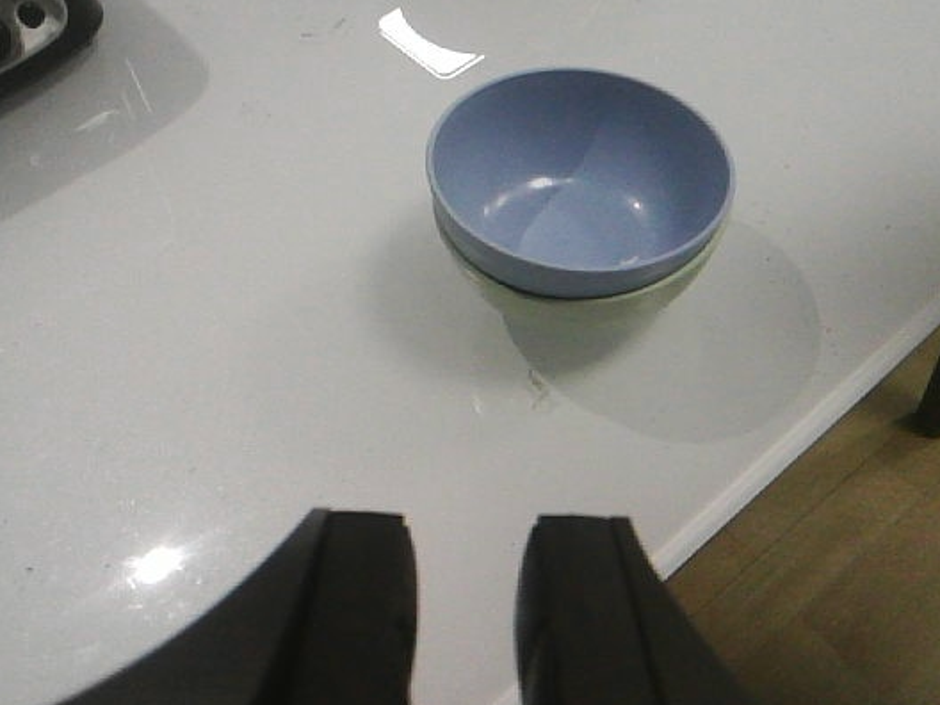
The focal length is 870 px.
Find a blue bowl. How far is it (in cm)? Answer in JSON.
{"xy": [583, 182], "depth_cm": 44.3}
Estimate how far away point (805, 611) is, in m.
1.109
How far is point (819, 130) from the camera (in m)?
0.476
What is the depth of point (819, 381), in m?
0.392
